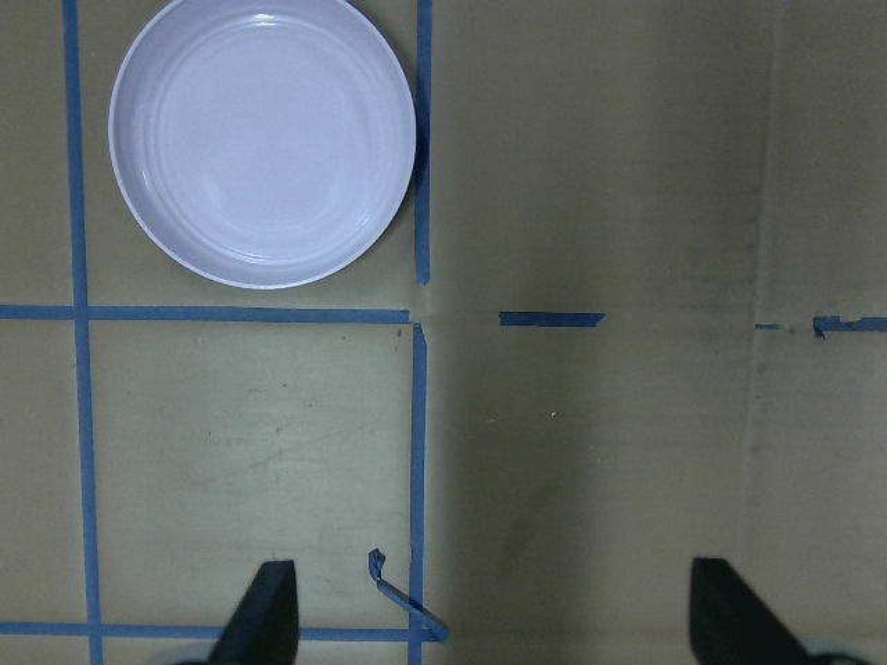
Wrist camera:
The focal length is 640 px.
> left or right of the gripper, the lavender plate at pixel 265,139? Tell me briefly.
Left, as far as I can tell.
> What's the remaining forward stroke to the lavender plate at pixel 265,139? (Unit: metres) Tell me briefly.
0.298 m.
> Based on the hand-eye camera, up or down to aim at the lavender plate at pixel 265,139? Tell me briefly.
Nudge it up.
